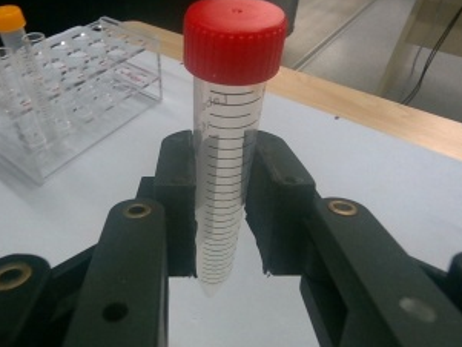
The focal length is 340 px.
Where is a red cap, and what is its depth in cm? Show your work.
Location: (232, 42)
Edge pixels: (184, 40), (283, 40)
Apparent span = 283 - 184 = 99 px
Real span ≈ 1.7 cm
Depth = focal length * real span / apparent span = 340 * 1.7 / 99 = 5.8 cm
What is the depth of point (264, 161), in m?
0.081
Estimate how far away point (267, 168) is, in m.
0.079
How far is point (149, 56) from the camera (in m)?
0.439
